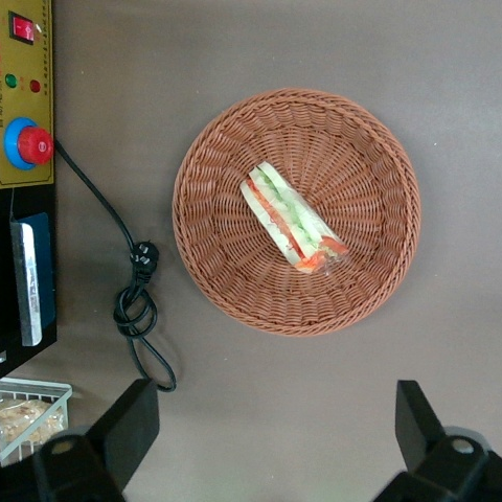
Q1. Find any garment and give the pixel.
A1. no garment in view

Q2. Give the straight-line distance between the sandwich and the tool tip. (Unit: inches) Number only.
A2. 11.3

